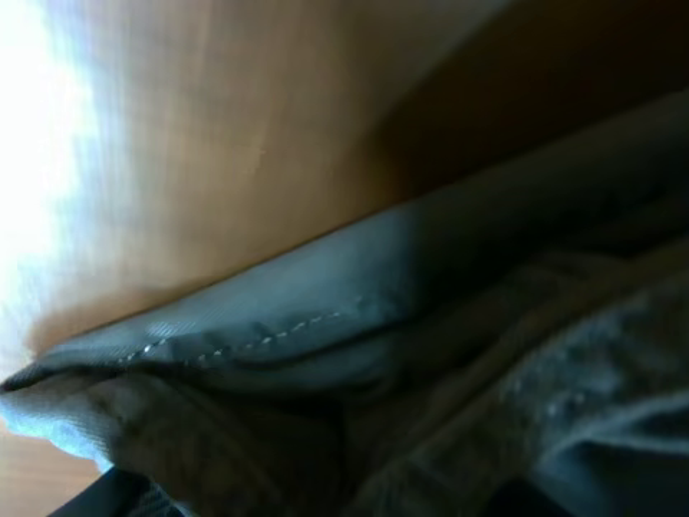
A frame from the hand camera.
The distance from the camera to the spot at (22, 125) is 53 mm.
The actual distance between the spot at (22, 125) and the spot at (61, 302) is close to 32 mm.
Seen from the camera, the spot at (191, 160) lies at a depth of 59 mm.
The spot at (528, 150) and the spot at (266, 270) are 43 mm apart.
